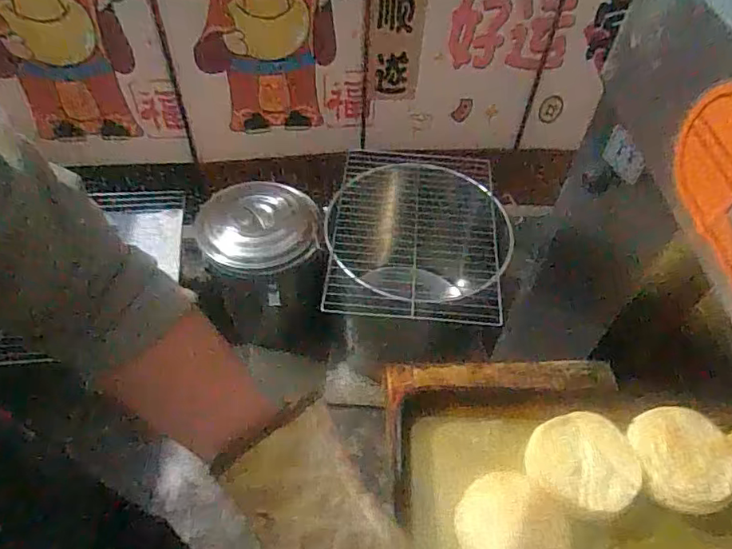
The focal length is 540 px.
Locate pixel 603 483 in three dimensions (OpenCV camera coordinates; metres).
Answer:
(0.232, 0.205, 0.517)

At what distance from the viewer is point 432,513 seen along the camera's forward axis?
21.56 inches

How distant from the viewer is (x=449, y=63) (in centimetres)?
159.1

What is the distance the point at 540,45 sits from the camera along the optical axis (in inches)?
59.34

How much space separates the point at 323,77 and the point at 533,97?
2.162ft

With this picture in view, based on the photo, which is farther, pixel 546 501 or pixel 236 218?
pixel 236 218

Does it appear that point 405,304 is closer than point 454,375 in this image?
No

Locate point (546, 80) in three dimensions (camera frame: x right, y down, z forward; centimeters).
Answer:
(54.8, -58.9, 162.0)

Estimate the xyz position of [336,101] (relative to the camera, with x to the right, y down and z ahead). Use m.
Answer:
(-0.086, -0.506, 1.594)

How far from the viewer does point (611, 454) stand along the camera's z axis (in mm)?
531

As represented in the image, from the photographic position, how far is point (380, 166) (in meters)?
1.521

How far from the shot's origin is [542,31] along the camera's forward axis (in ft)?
4.790

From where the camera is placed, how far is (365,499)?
438 mm

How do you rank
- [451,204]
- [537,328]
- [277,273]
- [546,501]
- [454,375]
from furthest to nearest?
1. [451,204]
2. [277,273]
3. [537,328]
4. [454,375]
5. [546,501]

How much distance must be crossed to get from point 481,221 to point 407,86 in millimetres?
457

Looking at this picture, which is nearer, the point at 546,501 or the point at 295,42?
the point at 546,501

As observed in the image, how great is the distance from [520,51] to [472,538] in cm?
140.2

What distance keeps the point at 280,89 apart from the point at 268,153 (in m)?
0.212

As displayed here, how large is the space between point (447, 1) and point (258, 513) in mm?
1367

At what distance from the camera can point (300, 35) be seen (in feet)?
4.541

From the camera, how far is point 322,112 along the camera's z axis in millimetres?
1640

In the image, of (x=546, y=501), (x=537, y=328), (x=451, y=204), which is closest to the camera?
(x=546, y=501)

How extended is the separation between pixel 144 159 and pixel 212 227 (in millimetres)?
315
